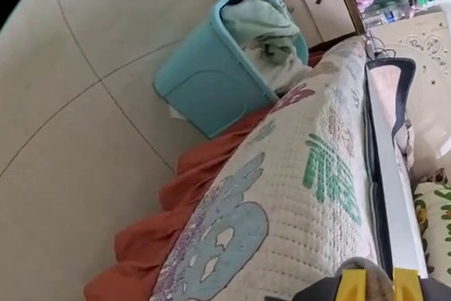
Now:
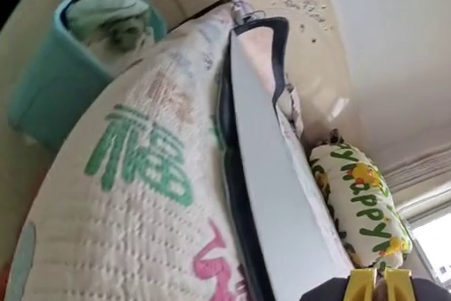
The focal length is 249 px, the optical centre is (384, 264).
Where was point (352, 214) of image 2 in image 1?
[444, 252]
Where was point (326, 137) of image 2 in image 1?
[431, 174]
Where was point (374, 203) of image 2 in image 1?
out of view
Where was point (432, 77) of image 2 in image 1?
out of view
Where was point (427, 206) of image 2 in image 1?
out of view
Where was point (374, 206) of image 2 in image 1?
out of view
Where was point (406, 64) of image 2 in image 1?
out of view
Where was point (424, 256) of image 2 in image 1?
out of view
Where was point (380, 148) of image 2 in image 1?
out of view
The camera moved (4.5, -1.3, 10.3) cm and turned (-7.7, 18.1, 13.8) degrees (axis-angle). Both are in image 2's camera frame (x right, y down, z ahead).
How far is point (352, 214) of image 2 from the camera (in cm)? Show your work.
In image 1: (444, 252)
Lens distortion: small
Corrected for the turn = (444, 252) rotated by (7.7, -18.1, -13.8) degrees = (357, 214)
Disparity in x = 357 − 352 = 5 px, too small to triangulate
Estimated depth ≈ 196.7 cm
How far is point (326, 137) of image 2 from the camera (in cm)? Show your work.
In image 1: (431, 174)
Lens distortion: too large to triangulate
Estimated depth ≈ 238.2 cm
